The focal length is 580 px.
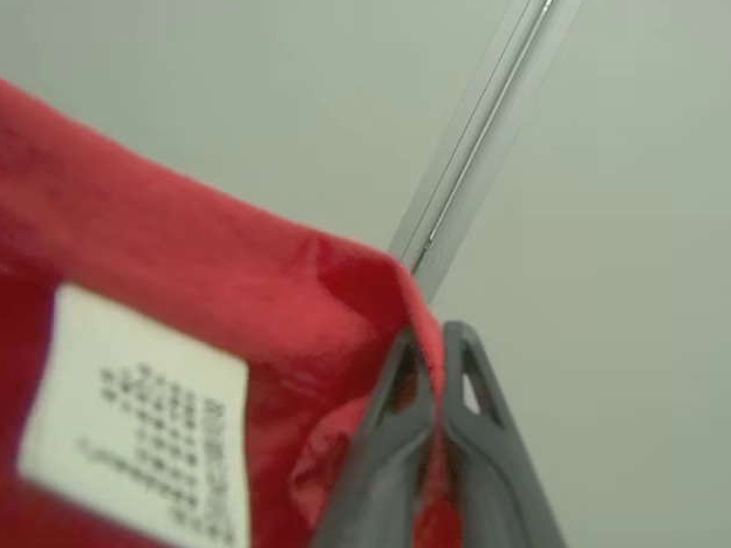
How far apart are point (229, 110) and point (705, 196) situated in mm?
546

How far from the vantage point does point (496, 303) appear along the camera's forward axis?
2.028 ft

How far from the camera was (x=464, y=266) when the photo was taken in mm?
630

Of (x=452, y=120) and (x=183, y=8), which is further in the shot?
(x=183, y=8)

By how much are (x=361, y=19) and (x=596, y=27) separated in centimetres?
26.5

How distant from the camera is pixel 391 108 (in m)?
0.665

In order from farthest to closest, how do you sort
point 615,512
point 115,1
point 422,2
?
point 115,1
point 422,2
point 615,512

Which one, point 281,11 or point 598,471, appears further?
point 281,11

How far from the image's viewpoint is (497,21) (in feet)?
2.124

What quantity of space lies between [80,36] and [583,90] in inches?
23.75

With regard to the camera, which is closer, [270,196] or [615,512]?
[615,512]

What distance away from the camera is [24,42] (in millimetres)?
768

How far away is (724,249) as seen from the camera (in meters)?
0.566

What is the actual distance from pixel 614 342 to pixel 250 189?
1.462 ft

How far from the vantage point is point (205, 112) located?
2.342 feet

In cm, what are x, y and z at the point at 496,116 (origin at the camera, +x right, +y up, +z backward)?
(14.6, 17.6, -63.7)

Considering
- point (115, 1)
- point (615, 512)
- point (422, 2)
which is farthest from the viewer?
point (115, 1)

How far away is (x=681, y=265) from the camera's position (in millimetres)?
575

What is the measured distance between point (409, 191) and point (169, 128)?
0.976 ft

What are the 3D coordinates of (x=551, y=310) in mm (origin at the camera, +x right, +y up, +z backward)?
(202, -40, -604)

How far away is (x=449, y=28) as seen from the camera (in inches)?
25.92

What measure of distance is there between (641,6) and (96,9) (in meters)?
0.640

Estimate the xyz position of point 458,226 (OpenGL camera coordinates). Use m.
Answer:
(0.105, 0.053, -0.640)
